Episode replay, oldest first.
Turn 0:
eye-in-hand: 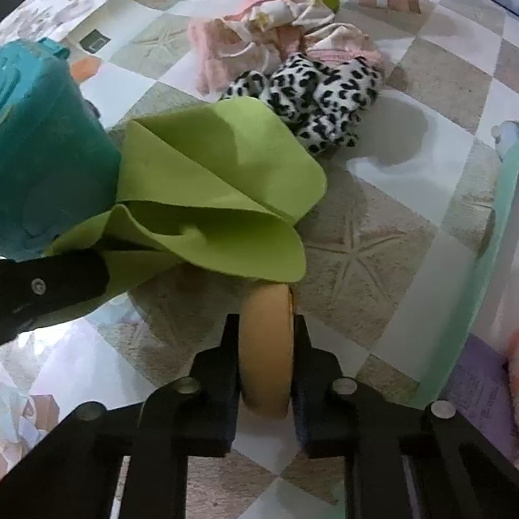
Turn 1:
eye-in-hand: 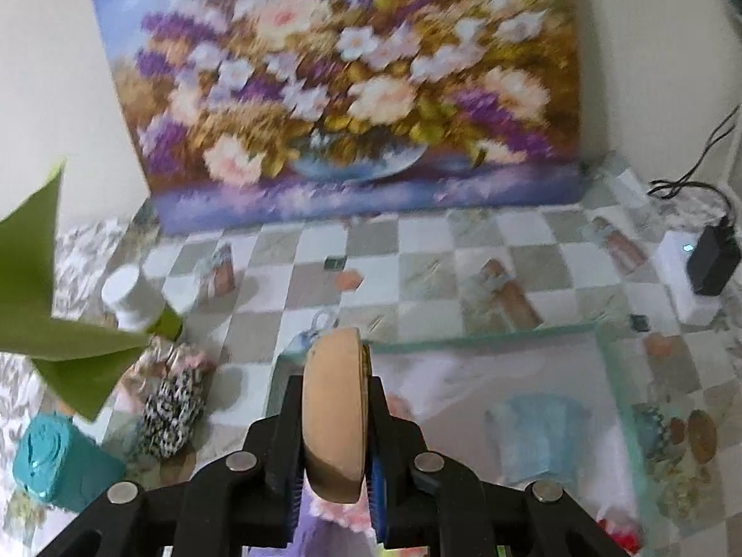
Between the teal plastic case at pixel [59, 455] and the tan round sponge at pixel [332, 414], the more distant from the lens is the teal plastic case.
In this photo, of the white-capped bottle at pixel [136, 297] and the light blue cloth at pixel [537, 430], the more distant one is the white-capped bottle.
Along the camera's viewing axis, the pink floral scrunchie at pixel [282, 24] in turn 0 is 5.4 in out.
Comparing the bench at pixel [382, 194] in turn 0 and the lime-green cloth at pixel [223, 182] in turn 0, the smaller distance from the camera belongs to the lime-green cloth.
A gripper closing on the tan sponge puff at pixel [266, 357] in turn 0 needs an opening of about 0.6 in.
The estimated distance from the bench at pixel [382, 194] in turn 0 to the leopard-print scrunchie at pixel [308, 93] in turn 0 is 2.3 in.
